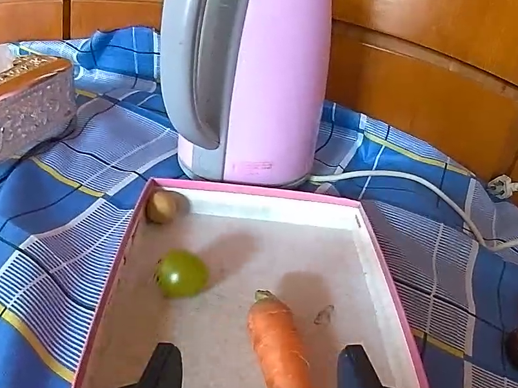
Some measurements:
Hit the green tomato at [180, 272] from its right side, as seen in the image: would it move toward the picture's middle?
No.
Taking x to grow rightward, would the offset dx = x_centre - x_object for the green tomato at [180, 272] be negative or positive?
Positive.
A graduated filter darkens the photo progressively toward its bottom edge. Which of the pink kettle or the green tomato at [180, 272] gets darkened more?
The green tomato.
